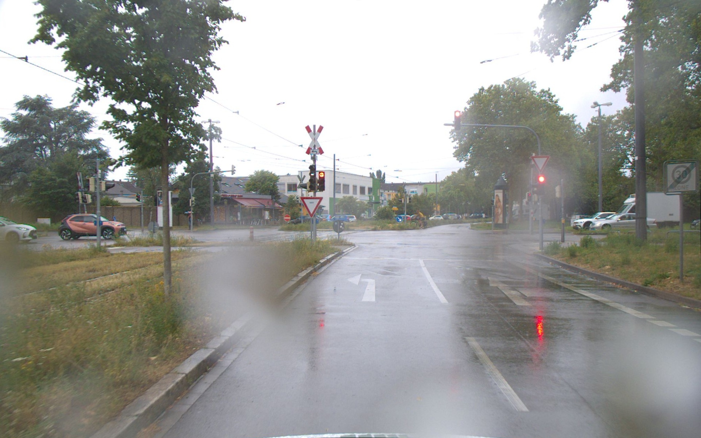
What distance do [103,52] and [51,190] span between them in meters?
59.8

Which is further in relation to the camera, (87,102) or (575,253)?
(575,253)

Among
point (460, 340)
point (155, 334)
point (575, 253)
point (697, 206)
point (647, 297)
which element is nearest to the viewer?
point (155, 334)

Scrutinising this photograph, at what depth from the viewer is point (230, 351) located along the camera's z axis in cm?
666

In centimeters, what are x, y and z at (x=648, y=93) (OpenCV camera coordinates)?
(1222, -486, 2465)

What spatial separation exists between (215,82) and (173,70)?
0.53 m

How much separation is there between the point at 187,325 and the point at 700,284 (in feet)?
33.0

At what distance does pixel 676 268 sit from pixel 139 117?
1229cm

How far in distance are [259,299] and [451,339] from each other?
3.76 metres

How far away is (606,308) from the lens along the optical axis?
1019cm

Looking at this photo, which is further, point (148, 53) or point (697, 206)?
point (697, 206)

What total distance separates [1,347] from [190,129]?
4226 mm

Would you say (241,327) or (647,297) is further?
(647,297)

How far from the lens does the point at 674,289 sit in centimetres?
1198

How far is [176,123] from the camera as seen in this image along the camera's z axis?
8.20 metres

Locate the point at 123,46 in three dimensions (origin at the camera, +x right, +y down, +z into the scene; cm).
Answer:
(-292, -202, 740)

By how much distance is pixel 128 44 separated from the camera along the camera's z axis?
7.41 meters

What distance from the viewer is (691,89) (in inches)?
1103

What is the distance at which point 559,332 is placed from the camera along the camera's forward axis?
7.98 meters

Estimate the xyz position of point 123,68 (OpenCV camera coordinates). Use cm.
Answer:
(-308, -186, 780)

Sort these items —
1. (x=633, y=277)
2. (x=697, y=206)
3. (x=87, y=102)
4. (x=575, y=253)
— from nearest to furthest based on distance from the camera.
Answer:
1. (x=87, y=102)
2. (x=633, y=277)
3. (x=575, y=253)
4. (x=697, y=206)

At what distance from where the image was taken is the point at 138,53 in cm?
792

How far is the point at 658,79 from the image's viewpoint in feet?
80.0
